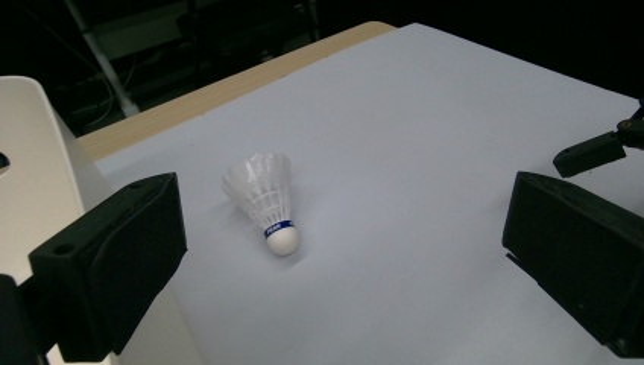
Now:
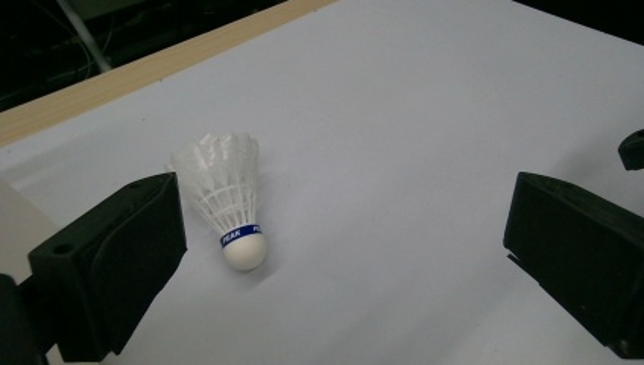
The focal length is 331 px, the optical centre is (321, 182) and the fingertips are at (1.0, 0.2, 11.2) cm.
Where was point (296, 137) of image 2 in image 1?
[318, 157]
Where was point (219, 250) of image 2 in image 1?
[263, 240]
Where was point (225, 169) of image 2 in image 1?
[269, 179]
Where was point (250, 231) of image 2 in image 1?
[287, 224]
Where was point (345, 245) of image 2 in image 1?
[360, 238]
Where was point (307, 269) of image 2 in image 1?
[330, 255]
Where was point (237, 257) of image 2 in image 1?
[277, 245]
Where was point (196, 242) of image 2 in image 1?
[243, 236]
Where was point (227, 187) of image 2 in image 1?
[270, 192]
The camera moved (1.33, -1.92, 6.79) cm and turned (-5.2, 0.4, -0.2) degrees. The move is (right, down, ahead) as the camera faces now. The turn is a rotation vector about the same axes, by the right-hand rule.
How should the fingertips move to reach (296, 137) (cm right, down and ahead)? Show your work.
In image 1: (318, 157)
Lens distortion: small, but there's too little parallax to triangulate reliably
Estimated depth ≈ 27.7 cm
Right of the camera = (x - centre x) × depth / focal length = (296 - 321) × 27.7 / 331 = -2.1 cm
Down from the camera = (y - centre y) × depth / focal length = (137 - 182) × 27.7 / 331 = -3.8 cm
From the fingertips = (right, down, depth) - fingertips = (-2.1, -3.8, 27.7) - (1.0, 0.2, 11.2) = (-3.1, -4.0, 16.5) cm
Between the fingers? no
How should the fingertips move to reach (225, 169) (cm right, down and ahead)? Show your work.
In image 1: (269, 179)
Lens distortion: small
With the camera's turn undone = (269, 179) rotated by (5.2, -0.4, 0.2) degrees = (266, 149)
Parallax in x = 266 - 225 = 41 px
Pixels from centre = 266 - 321 = -55 px
Depth = (focal length × move right - pixels from centre × move ahead) / parallax = (331 × 1.33 - (-55) × 6.79) / 41 = (440.23 - (-373.45)) / 41 = 813.68 / 41 = 19.8 cm
Right of the camera = (x - centre x) × depth / focal length = (225 - 321) × 19.8 / 331 = -5.7 cm
Down from the camera = (y - centre y) × depth / focal length = (169 - 182) × 19.8 / 331 = -0.8 cm
From the fingertips = (right, down, depth) - fingertips = (-5.7, -0.8, 19.8) - (1.0, 0.2, 11.2) = (-6.7, -1.0, 8.6) cm
Between the fingers? no
